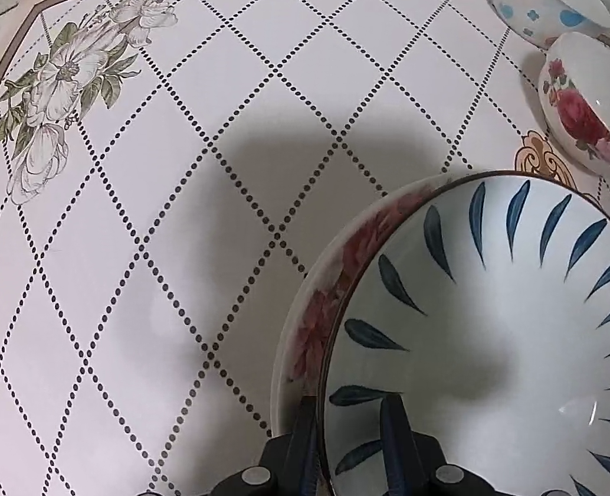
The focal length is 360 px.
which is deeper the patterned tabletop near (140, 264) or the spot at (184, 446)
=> The patterned tabletop near (140, 264) is farther.
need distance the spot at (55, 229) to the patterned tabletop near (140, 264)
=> Roughly 6.8cm in a straight line.
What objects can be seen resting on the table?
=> Two stacked plates or dishes and two bowls
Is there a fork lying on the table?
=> No, no fork is visible.
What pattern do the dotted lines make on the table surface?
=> A diamond lattice
